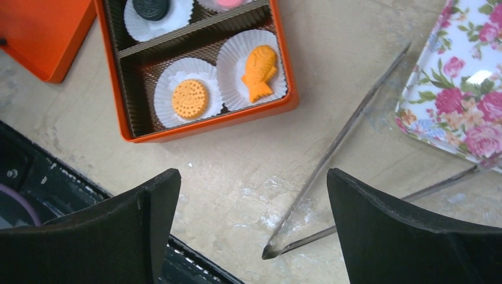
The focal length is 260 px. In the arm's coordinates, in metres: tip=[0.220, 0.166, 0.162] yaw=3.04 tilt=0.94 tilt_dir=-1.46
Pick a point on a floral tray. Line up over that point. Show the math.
Floral tray: at (449, 109)
Where the gripper would land: (291, 161)
Offset right in the picture ≈ 0.158 m
Offset up in the picture ≈ 0.052 m
Picture right, in the arm's axes = (cos(yaw), sin(yaw)) = (cos(3.04), sin(3.04)) = (-0.995, 0.101)
Picture up, in the arm's axes = (-sin(yaw), cos(yaw)) = (-0.101, -0.995)
Move = offset right × picture right + offset up × picture up = 0.158 × (-0.995, 0.101) + 0.052 × (-0.101, -0.995) = (-0.162, -0.036) m
Goal = tip + move = (0.220, 0.166) + (-0.162, -0.036) = (0.058, 0.130) m
Distance to move = √((-0.162)² + (-0.036)²) = 0.166 m
Lined up already (within 0.02 m)? 0.166 ≥ 0.02, so no
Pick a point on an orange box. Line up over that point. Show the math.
Orange box: at (135, 57)
Where the gripper would land: (291, 161)
Offset right in the picture ≈ -0.177 m
Offset up in the picture ≈ 0.124 m
Picture right, in the arm's axes = (cos(yaw), sin(yaw)) = (cos(3.04), sin(3.04)) = (-0.995, 0.101)
Picture up, in the arm's axes = (-sin(yaw), cos(yaw)) = (-0.101, -0.995)
Move = offset right × picture right + offset up × picture up = -0.177 × (-0.995, 0.101) + 0.124 × (-0.101, -0.995) = (0.164, -0.141) m
Goal = tip + move = (0.220, 0.166) + (0.164, -0.141) = (0.384, 0.025) m
Distance to move = √(0.164² + (-0.141)²) = 0.216 m
Lined up already (within 0.02 m)? 0.216 ≥ 0.02, so no
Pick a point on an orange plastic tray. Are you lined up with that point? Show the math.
Orange plastic tray: at (44, 26)
Where the gripper would land: (291, 161)
Offset right in the picture ≈ -0.372 m
Offset up in the picture ≈ 0.203 m
Picture right, in the arm's axes = (cos(yaw), sin(yaw)) = (cos(3.04), sin(3.04)) = (-0.995, 0.101)
Picture up, in the arm's axes = (-sin(yaw), cos(yaw)) = (-0.101, -0.995)
Move = offset right × picture right + offset up × picture up = -0.372 × (-0.995, 0.101) + 0.203 × (-0.101, -0.995) = (0.350, -0.240) m
Goal = tip + move = (0.220, 0.166) + (0.350, -0.240) = (0.570, -0.074) m
Distance to move = √(0.350² + (-0.240)²) = 0.424 m
Lined up (within 0.02 m)? 0.424 ≥ 0.02, so no
